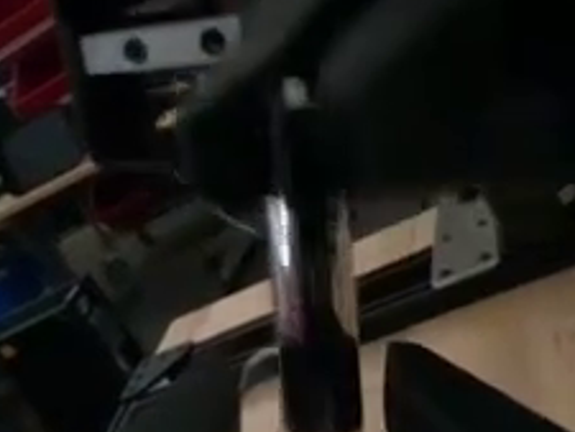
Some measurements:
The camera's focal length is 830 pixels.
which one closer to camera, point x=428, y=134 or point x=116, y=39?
point x=428, y=134
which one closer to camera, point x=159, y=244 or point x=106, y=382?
point x=106, y=382
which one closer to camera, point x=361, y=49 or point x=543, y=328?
point x=361, y=49
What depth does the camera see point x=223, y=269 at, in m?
3.211
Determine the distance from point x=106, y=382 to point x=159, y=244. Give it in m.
1.453
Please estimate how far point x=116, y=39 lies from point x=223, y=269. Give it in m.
3.043
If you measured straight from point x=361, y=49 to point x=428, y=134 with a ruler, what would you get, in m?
0.014
